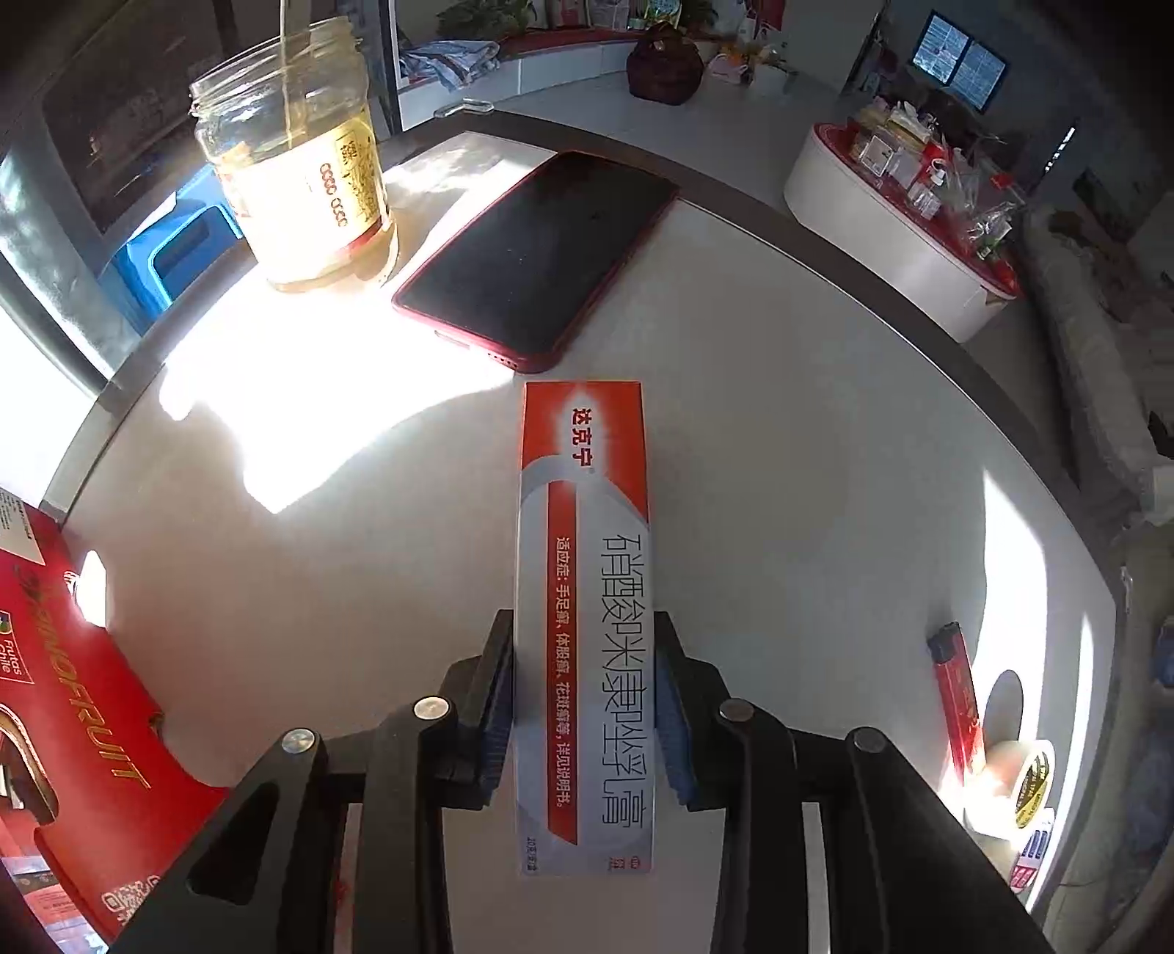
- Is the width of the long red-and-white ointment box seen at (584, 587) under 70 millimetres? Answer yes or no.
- yes
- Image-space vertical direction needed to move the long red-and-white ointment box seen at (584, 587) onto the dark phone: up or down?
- up
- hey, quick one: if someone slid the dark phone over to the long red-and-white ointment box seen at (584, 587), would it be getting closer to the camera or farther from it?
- closer
